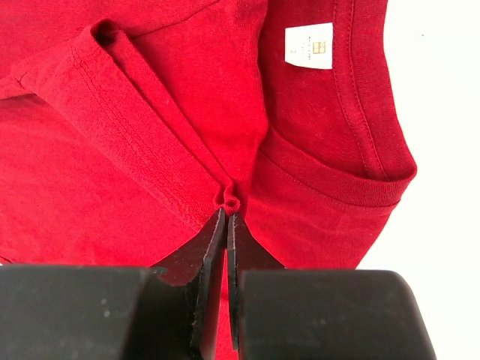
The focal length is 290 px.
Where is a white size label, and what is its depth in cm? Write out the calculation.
Pixel: (309, 45)
Endpoints: (285, 46), (331, 46)
Size in the image = 331 − 285 = 46 px
Real size ≈ 2.6 cm
Distance = focal length × real size ÷ size in the image = 290 × 2.6 ÷ 46 = 16.4 cm
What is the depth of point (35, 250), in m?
0.381
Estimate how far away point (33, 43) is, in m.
0.238
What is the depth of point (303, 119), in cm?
18.0
